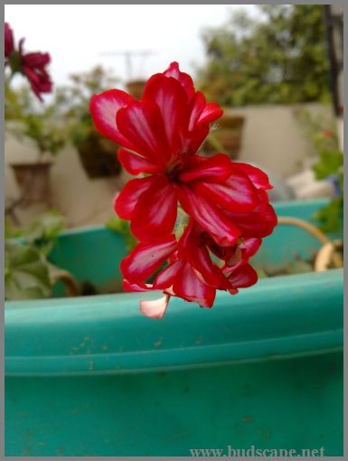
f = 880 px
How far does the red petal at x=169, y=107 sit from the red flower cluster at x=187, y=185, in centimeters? I'd say 2.8 centimeters.
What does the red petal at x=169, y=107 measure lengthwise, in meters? That's around 0.026 meters.
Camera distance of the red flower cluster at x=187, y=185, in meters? Roughly 0.305 meters.
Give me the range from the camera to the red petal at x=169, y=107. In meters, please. The depth is 0.299 meters.
